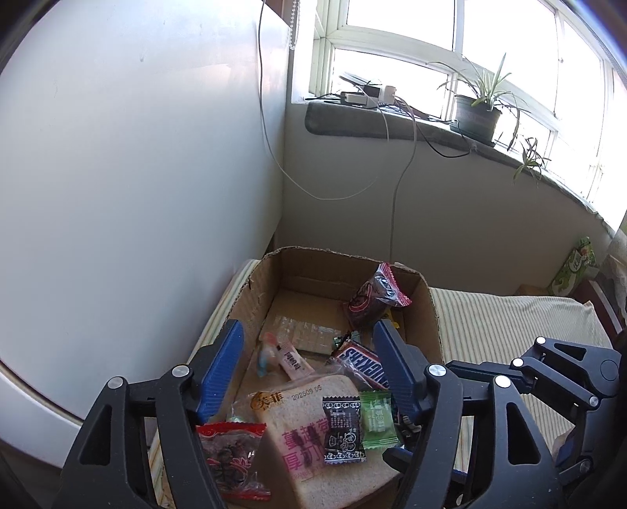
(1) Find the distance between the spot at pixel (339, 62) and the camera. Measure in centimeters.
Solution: Around 92.7 cm
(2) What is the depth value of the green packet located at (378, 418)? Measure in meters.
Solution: Around 0.137 m
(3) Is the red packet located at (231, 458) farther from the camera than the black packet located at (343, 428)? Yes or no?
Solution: No
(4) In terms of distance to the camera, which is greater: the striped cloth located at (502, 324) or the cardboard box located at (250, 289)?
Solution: The striped cloth
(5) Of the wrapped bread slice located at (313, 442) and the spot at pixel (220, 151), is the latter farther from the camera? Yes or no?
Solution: Yes
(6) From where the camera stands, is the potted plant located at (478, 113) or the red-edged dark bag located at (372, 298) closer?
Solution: The red-edged dark bag
